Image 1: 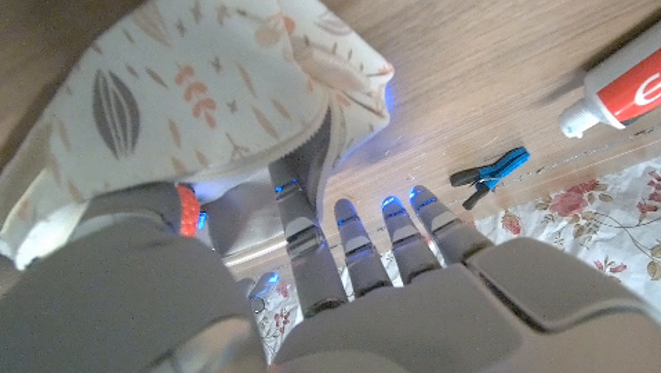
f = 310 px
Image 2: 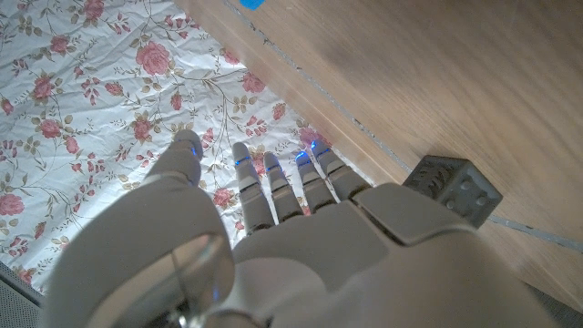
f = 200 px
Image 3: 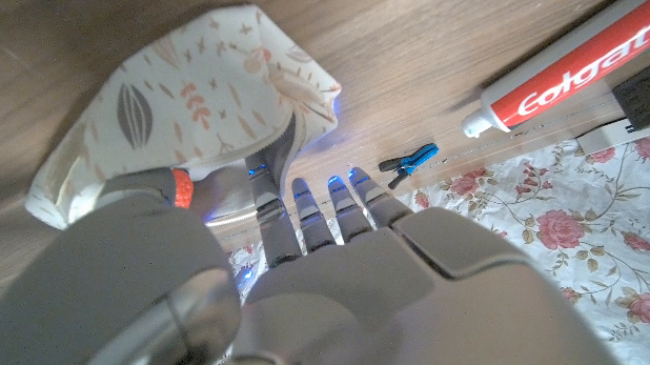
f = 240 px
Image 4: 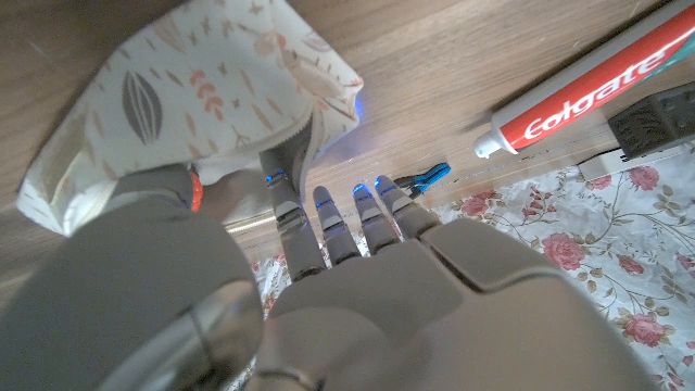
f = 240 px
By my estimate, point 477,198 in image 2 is 19.5 cm from the camera.
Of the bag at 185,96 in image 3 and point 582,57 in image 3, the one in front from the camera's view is the bag at 185,96 in image 3.
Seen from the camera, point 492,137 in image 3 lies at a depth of 36.4 cm.
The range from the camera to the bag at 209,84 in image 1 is 9.2 cm.
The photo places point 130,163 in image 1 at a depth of 9.4 cm.
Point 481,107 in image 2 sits 13.3 cm from the camera.
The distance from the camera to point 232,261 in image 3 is 81.4 cm.
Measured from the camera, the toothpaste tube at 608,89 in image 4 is 15.3 cm away.
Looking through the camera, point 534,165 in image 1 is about 34.3 cm away.
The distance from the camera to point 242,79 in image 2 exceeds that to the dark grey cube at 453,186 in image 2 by 35.9 cm.
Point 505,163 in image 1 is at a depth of 28.4 cm.
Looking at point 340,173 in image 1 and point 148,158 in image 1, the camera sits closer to point 148,158 in image 1.
